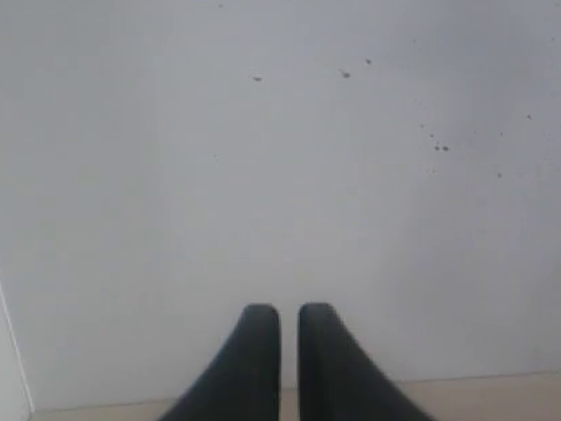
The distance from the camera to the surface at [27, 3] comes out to sixty-four centimetres.
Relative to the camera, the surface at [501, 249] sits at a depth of seventy-six centimetres.
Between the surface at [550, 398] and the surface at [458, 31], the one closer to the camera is the surface at [458, 31].
